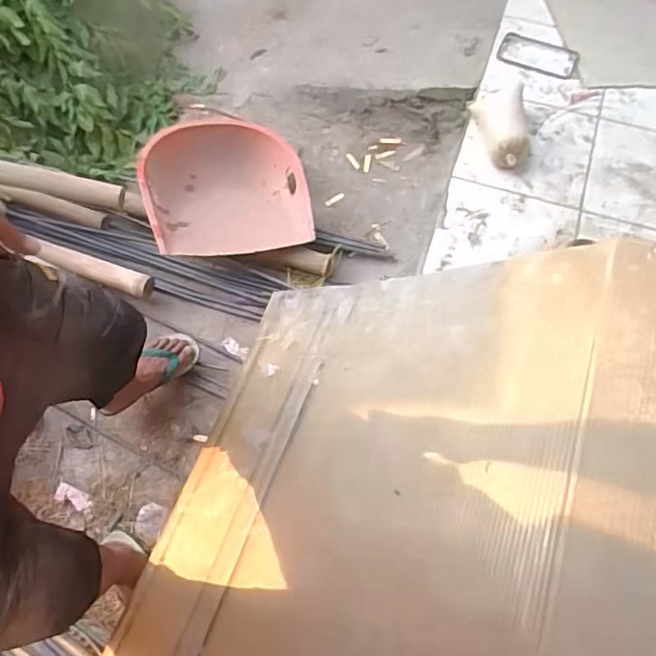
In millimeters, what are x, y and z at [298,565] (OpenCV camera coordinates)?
(-38, 299, 689)

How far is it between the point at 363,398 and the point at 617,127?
114.3 cm

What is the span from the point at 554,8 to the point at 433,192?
656 millimetres

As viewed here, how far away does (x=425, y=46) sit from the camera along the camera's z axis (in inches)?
66.12

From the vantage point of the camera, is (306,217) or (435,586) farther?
(306,217)

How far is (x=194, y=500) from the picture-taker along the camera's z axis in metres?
0.885

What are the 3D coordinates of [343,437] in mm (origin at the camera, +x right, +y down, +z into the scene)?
(21, 155, 778)

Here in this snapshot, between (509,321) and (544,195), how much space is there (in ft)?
2.487

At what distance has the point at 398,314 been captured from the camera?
2.887 feet

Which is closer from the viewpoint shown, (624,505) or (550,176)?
(624,505)

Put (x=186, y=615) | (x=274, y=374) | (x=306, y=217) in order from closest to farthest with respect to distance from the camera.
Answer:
(x=186, y=615) → (x=274, y=374) → (x=306, y=217)

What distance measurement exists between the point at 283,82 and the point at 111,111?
520 millimetres

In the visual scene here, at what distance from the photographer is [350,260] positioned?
1.533 metres

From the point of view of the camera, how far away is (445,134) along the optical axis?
1652 mm

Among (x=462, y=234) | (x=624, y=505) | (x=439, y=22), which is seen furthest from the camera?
(x=439, y=22)

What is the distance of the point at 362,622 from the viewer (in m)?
0.589

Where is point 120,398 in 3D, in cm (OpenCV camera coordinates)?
(-47.2, 16.2, 124.5)

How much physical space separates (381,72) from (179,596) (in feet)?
4.871

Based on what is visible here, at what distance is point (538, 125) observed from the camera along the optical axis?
1480 millimetres

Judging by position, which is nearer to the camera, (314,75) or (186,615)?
(186,615)

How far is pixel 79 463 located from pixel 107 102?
41.51 inches

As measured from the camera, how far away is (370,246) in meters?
1.508

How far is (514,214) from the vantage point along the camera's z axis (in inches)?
52.50
